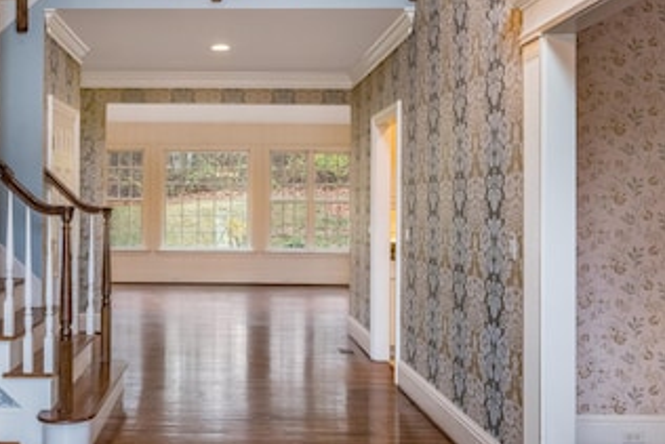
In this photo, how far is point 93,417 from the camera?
4.08 metres

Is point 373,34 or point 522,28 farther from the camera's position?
point 373,34

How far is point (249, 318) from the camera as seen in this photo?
8770 mm

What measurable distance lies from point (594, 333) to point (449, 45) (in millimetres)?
1775

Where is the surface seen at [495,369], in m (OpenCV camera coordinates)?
(0.75, 0.69, 3.92)

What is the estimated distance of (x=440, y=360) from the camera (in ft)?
15.9

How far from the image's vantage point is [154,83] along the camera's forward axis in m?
8.95

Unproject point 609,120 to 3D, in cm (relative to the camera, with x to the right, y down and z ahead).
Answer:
(148, -56, 461)

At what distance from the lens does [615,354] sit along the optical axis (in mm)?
4641

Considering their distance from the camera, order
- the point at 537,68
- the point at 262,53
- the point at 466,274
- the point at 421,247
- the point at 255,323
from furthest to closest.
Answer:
1. the point at 255,323
2. the point at 262,53
3. the point at 421,247
4. the point at 466,274
5. the point at 537,68

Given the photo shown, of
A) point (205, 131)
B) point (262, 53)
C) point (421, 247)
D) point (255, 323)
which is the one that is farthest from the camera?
point (205, 131)

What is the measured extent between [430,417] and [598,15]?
274 centimetres

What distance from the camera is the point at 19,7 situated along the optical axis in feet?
15.7

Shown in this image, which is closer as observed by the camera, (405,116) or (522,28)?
(522,28)

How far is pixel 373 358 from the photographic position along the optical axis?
6.84m

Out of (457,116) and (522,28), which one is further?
(457,116)

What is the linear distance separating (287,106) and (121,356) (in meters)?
5.94

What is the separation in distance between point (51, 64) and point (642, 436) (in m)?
4.37

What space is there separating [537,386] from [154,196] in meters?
9.20

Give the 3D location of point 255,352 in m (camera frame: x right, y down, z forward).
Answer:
(-0.68, 1.14, 6.93)

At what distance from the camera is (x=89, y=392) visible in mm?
4411

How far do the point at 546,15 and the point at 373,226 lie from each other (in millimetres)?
3915

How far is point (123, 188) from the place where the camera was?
11.8 m
